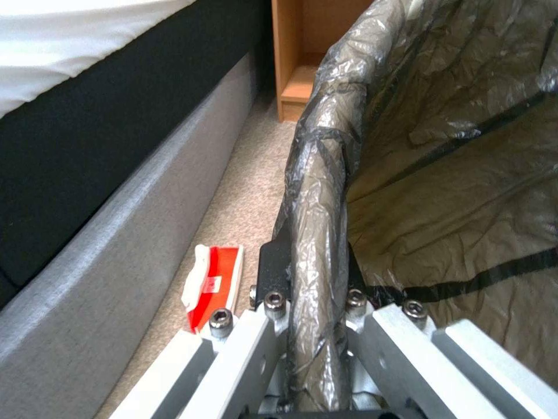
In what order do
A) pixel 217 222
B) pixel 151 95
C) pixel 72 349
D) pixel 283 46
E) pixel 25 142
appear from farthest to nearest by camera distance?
pixel 283 46 → pixel 217 222 → pixel 151 95 → pixel 72 349 → pixel 25 142

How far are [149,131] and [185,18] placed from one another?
7.03 inches

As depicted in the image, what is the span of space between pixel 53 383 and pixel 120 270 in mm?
141

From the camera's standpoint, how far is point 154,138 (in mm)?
524

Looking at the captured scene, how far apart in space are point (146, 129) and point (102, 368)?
12.21 inches

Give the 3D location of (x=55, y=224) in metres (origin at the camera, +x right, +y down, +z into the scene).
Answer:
(-0.313, 0.013, 0.395)

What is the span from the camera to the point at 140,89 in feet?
1.563

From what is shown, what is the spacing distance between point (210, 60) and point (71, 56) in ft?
0.968

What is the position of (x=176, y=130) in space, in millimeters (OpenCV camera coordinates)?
(-205, -125, 574)

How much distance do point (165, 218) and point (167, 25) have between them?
264 millimetres

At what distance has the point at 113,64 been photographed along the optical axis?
42.6 cm

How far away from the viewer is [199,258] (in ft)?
1.856

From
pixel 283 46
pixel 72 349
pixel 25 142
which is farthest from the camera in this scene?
pixel 283 46

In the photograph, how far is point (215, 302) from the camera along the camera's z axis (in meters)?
0.535

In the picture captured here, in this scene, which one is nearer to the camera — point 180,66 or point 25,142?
point 25,142

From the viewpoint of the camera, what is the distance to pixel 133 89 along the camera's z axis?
0.465m

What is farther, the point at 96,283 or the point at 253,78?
the point at 253,78

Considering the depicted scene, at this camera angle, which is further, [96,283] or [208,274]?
[208,274]

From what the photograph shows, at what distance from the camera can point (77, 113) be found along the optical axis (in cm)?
39.2

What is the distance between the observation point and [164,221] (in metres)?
0.547

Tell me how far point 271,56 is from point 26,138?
77.7cm

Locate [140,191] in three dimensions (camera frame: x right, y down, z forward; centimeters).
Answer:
(-23.9, -2.8, 49.4)

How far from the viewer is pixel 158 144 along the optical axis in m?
0.537
